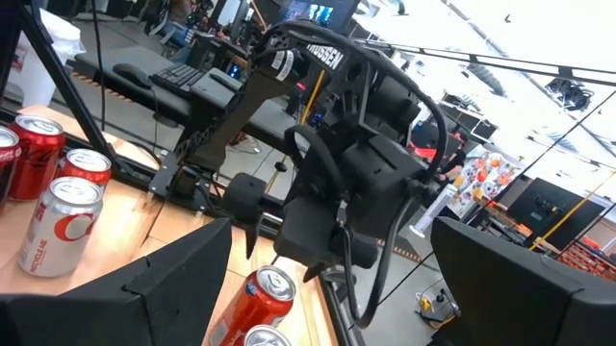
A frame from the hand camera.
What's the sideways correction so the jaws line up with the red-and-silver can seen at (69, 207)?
Left 289 mm.
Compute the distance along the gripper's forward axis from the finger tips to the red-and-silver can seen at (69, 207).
About 230 mm.
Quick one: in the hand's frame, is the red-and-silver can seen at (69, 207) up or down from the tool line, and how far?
Down 107 mm.
